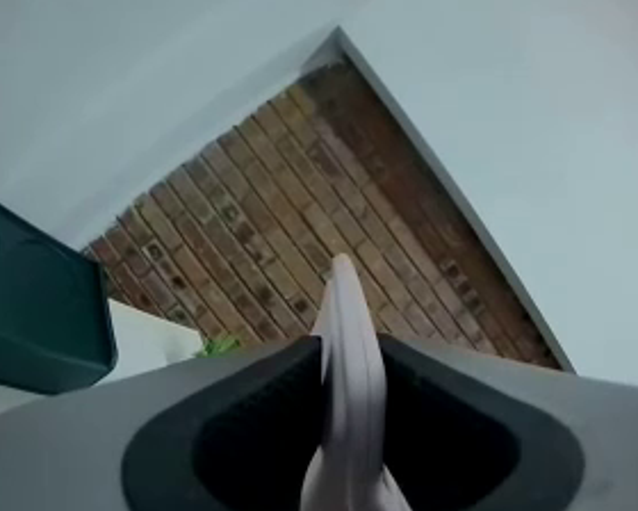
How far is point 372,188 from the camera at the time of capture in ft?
3.32

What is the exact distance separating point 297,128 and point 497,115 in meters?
0.59

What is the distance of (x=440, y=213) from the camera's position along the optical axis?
104.5 centimetres

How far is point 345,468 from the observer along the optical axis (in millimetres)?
93

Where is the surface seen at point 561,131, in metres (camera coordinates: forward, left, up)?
(0.867, -0.759, 0.351)

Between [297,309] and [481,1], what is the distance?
43.20 inches

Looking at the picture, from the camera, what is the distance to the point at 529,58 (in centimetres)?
81.4

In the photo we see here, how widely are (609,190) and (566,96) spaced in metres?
0.36

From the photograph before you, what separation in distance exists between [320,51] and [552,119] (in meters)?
0.75

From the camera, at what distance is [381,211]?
102.5cm

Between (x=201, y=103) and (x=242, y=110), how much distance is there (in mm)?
203

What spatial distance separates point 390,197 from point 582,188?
0.63 meters

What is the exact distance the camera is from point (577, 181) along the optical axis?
2.962 ft

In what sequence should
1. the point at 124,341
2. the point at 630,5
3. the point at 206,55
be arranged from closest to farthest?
the point at 124,341 → the point at 206,55 → the point at 630,5

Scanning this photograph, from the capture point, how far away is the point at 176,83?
693mm

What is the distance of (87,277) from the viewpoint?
387mm

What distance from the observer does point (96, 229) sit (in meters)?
0.94

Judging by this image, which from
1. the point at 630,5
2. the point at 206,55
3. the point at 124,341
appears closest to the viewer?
the point at 124,341

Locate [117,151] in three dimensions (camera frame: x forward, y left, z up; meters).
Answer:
(0.714, 0.471, 0.217)

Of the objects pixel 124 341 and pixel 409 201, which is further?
pixel 409 201

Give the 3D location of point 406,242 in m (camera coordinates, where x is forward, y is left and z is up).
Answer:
(1.051, -0.270, 0.033)

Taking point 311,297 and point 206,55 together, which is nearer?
point 206,55

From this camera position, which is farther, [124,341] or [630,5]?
[630,5]
